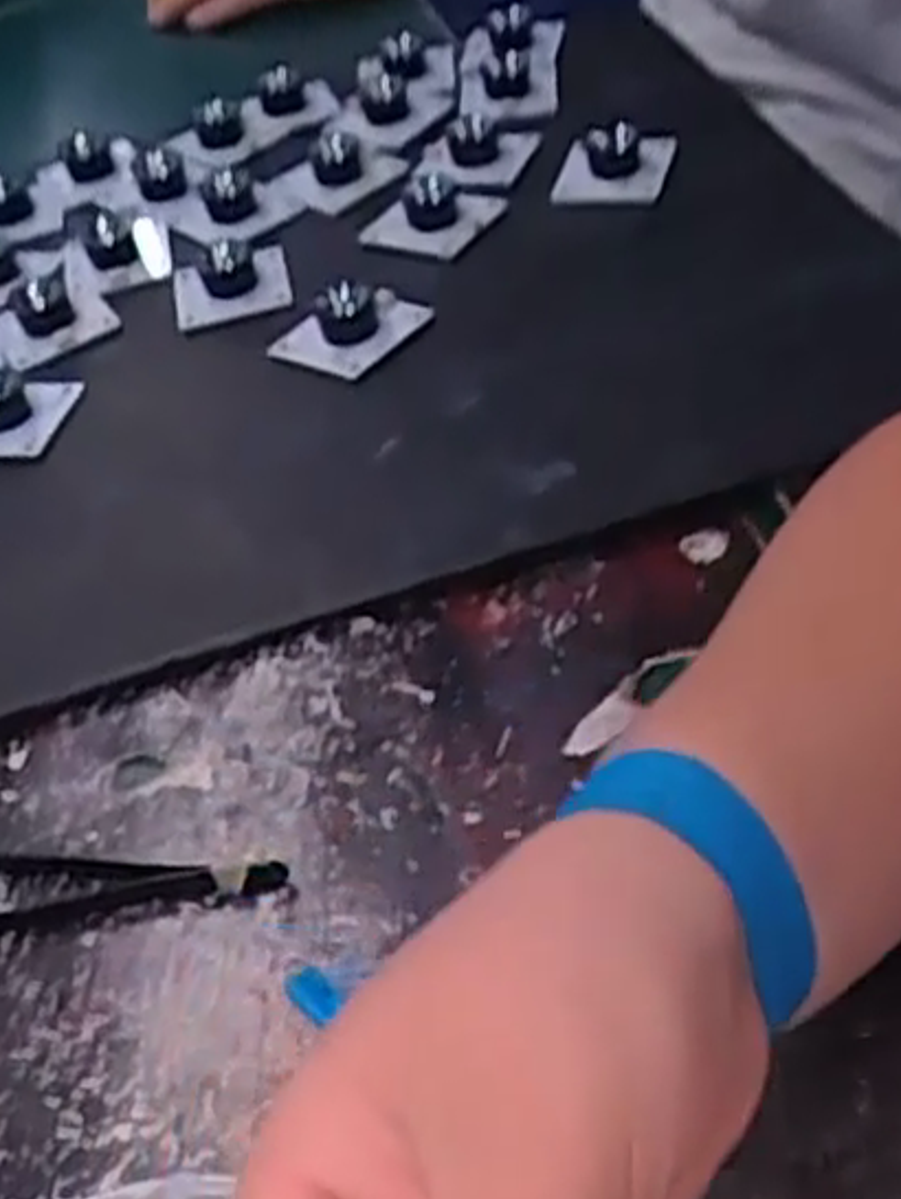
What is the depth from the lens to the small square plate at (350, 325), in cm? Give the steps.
Edge pixels: (267, 354), (433, 312)
Real span parallel to the image plane ≈ 6.0 cm
Apparent span = √((433 - 267)² + (354 - 312)²) = 171 px
Focal length ≈ 1450 px
Depth = focal length × real span / apparent span = 1450 × 6.0 / 171 = 50.9 cm
